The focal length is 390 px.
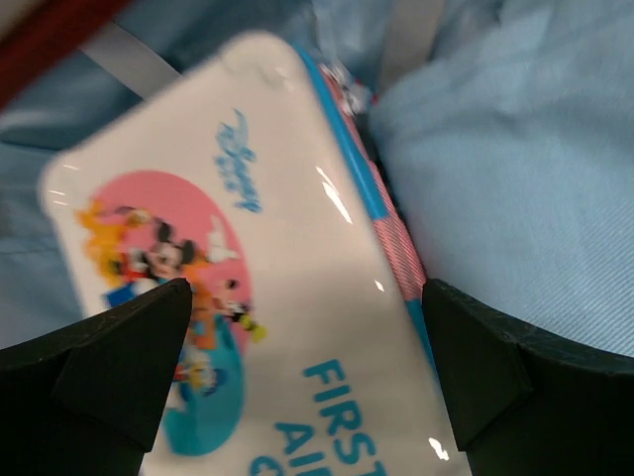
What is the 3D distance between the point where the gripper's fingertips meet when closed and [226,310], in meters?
0.033

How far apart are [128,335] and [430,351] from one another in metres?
0.099

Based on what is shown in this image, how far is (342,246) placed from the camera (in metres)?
0.139

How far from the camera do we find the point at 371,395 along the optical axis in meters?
0.140

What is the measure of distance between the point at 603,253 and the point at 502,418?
0.072 meters

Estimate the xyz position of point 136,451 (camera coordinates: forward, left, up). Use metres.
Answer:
(0.107, 0.051, -0.058)

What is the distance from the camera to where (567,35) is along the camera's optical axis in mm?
124

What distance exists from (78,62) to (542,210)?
0.218m

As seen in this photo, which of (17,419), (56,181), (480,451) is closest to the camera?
(17,419)

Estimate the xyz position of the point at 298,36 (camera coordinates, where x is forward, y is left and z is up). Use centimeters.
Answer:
(20.0, 1.1, 10.8)

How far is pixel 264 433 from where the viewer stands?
151 mm

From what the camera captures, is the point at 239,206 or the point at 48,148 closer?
the point at 239,206

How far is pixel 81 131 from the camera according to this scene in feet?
0.755

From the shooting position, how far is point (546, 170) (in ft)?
0.426

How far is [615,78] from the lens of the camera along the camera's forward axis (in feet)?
0.385

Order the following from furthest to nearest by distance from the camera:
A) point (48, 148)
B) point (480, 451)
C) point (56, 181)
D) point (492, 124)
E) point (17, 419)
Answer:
point (48, 148) → point (56, 181) → point (492, 124) → point (480, 451) → point (17, 419)

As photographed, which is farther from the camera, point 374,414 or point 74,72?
point 74,72

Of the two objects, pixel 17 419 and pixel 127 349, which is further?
pixel 127 349

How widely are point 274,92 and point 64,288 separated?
0.626 ft

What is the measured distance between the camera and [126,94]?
21.0 cm

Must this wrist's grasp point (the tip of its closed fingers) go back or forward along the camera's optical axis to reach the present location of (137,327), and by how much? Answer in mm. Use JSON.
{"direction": "back", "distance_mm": 42}

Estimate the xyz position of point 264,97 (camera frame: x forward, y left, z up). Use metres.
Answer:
(0.145, 0.021, 0.055)

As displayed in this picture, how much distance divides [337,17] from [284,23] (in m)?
0.030

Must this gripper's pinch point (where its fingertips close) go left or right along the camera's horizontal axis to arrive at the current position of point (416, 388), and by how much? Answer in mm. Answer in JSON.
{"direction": "right", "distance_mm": 40}

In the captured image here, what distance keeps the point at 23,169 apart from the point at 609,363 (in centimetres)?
29.1

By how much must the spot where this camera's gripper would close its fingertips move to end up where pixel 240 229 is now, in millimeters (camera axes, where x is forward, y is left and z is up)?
(1, 25, 22)

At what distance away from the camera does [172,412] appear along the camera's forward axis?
16.1cm
